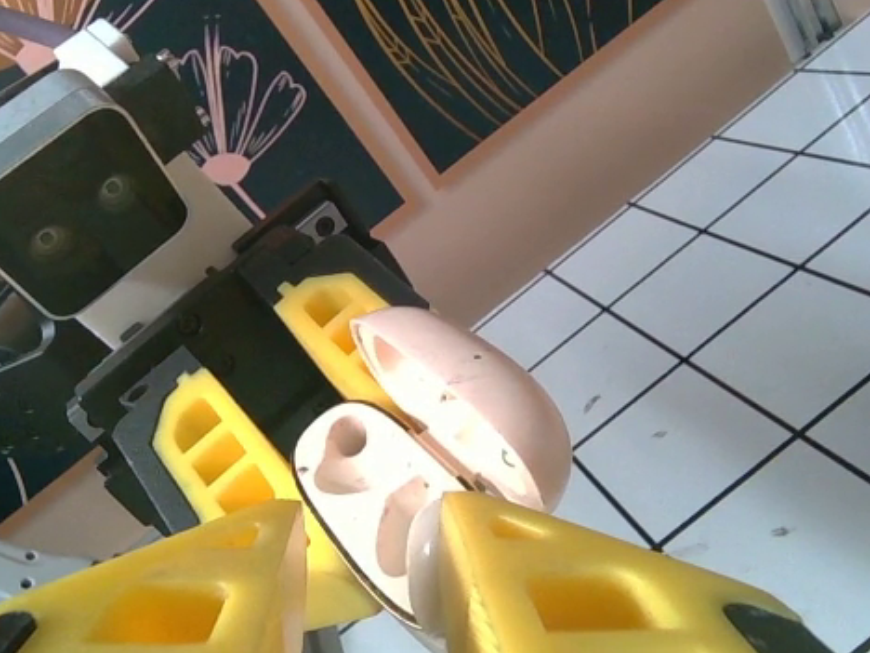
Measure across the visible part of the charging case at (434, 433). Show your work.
True size ≈ 4.4 cm
Edges: (335, 544), (504, 356)
Size in pixels = sqrt((504 - 335)^2 + (544 - 356)^2) = 253 px
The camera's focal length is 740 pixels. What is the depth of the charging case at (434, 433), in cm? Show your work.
Distance = focal length * true size / size in pixels = 740 * 4.4 / 253 = 12.9 cm
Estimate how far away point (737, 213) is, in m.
0.578
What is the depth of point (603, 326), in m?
0.573
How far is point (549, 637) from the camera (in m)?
0.059
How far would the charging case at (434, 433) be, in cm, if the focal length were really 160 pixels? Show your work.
Distance = focal length * true size / size in pixels = 160 * 4.4 / 253 = 2.8 cm
